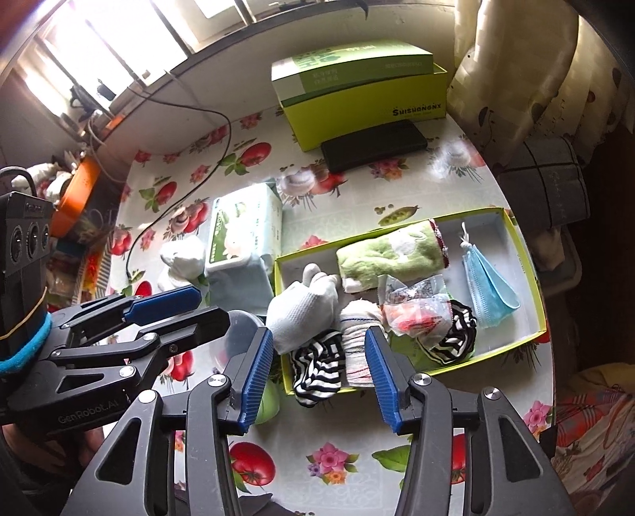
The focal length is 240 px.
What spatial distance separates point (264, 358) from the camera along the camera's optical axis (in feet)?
0.34

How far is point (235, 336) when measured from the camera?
0.772 feet

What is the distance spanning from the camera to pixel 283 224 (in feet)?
1.11

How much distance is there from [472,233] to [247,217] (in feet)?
0.90

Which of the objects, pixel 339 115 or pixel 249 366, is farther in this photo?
pixel 339 115

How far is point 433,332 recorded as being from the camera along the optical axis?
193 mm

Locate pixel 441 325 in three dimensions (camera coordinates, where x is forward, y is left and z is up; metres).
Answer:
(0.189, -0.109, -0.048)

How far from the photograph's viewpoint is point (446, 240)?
0.848 feet

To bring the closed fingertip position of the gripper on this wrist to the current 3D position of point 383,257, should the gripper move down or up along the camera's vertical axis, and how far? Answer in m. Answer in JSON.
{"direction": "up", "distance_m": 0.049}

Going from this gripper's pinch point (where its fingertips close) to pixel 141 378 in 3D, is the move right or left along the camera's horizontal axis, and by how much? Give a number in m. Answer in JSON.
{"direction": "left", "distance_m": 0.073}

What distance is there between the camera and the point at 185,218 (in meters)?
0.42

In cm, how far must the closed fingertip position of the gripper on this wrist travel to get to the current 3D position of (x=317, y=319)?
10.0

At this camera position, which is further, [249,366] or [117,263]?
[117,263]

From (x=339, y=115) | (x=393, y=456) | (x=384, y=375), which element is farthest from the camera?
(x=339, y=115)

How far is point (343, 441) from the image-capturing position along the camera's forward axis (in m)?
0.22

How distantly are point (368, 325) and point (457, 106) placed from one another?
1.373 ft

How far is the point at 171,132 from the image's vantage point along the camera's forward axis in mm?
466

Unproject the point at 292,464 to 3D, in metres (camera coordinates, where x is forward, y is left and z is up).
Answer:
(0.220, 0.029, -0.229)

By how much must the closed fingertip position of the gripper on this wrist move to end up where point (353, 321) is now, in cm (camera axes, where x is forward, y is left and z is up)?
(8.8, -3.2, -1.0)

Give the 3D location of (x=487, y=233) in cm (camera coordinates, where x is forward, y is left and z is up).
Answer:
(24.5, -21.0, 4.5)

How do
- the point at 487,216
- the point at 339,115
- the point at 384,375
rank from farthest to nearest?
the point at 339,115, the point at 487,216, the point at 384,375

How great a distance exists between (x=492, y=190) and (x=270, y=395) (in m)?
0.38

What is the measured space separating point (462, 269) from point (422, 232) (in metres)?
0.07

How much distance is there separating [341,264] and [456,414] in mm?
191

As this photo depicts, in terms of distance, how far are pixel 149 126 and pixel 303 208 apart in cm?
49.2

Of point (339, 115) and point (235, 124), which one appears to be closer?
point (339, 115)

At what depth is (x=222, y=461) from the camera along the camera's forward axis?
46 mm
